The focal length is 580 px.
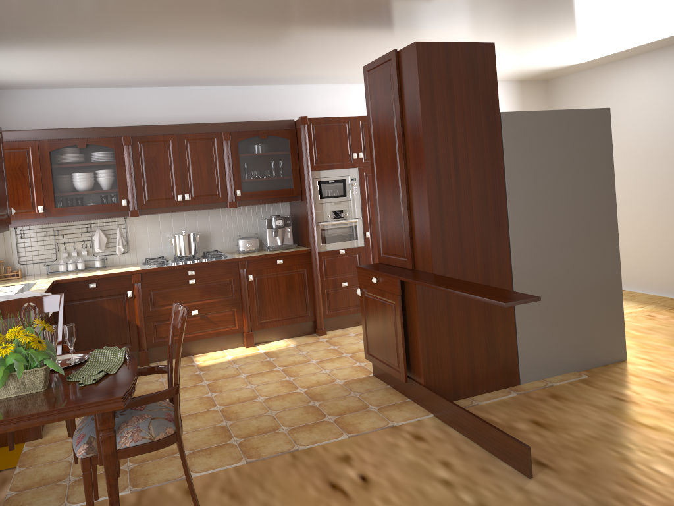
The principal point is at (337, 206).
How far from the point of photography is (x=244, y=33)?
12.8ft

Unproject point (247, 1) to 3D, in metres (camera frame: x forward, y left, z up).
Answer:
(3.26, 0.50, 1.15)

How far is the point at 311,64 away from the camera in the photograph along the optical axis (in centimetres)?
506

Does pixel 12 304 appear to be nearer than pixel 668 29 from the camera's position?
Yes

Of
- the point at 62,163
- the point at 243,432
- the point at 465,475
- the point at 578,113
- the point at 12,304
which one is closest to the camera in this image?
the point at 465,475

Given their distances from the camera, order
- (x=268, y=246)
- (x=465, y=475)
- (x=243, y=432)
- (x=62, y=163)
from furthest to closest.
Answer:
(x=268, y=246)
(x=62, y=163)
(x=243, y=432)
(x=465, y=475)

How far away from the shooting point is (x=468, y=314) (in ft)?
11.8

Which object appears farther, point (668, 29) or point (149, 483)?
point (668, 29)

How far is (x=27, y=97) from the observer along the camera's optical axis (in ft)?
16.8

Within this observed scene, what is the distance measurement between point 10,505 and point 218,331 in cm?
245

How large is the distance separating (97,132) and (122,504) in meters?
3.15

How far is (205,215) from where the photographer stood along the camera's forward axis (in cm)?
566

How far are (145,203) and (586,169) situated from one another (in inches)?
139

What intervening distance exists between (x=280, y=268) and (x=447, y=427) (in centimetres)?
249

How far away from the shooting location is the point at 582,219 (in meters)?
3.92

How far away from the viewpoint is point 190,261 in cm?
506

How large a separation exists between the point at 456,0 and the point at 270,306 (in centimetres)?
308

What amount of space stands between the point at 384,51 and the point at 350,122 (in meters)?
0.95

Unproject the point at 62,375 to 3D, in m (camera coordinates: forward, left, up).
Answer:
(2.16, 1.02, -0.63)

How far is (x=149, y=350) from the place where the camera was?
495 centimetres

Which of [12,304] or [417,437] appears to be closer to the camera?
[12,304]

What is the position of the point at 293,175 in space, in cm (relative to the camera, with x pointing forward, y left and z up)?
(550, 41, 29)

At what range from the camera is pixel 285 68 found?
16.8 feet
